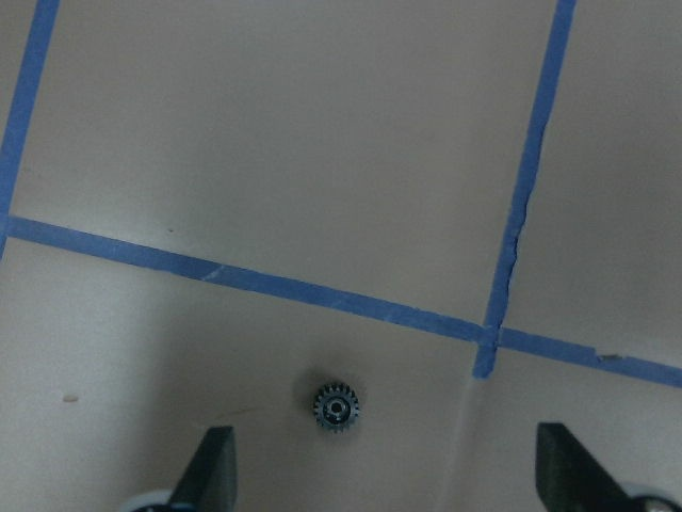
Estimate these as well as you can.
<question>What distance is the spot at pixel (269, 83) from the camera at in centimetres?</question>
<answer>The depth is 24.1 cm.</answer>
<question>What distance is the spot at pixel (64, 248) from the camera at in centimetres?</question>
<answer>The depth is 23.5 cm.</answer>
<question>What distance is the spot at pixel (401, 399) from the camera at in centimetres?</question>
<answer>The depth is 24.4 cm.</answer>
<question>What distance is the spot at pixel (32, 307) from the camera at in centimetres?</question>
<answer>The depth is 23.4 cm.</answer>
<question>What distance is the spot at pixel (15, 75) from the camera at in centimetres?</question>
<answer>The depth is 23.4 cm.</answer>
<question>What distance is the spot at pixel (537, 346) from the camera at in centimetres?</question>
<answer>The depth is 24.9 cm.</answer>
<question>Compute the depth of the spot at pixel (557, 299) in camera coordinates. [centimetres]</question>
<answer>I'd estimate 24.9 cm.</answer>
